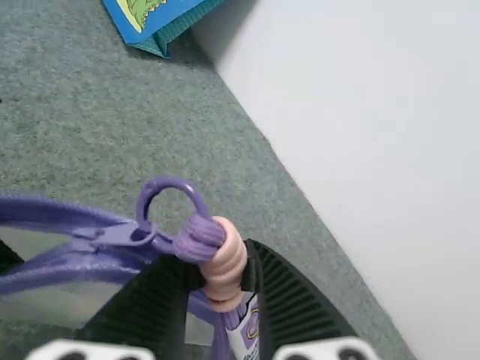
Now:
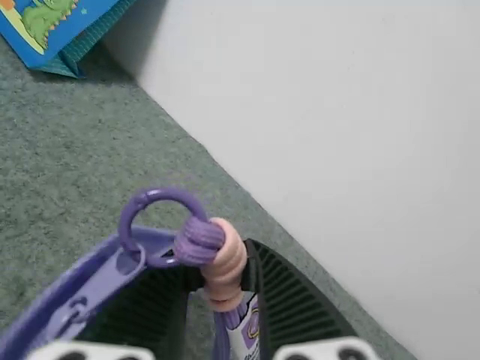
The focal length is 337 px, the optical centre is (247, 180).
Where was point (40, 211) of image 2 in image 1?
[121, 176]
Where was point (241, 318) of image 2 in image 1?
moved
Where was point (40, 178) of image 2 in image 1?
[124, 146]
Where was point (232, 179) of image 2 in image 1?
[289, 176]
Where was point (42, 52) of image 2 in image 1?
[139, 31]
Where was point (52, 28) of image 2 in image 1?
[152, 9]
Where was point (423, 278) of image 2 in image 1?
[466, 311]
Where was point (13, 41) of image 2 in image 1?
[115, 16]
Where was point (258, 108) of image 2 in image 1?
[329, 112]
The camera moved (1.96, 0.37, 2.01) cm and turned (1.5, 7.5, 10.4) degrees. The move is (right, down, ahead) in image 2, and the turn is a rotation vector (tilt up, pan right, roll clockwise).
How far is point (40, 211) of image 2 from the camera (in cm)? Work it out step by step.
In image 1: (121, 176)
Lens distortion: small
With the camera's turn undone = (121, 176) rotated by (-1.5, -7.5, -10.4) degrees = (70, 213)
Shift in x = 70 - 40 = 30 px
Pixels from centre = 70 - 247 = -177 px
Depth = (focal length * move right - pixels from centre * move ahead) / shift = (337 * 1.96 - (-177) * 2.01) / 30 = (660.52 - (-355.77)) / 30 = 1016.29 / 30 = 33.9 cm
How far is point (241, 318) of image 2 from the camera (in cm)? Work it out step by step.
In image 1: it moved, so can't triangulate
Depth by eye: about 12.7 cm
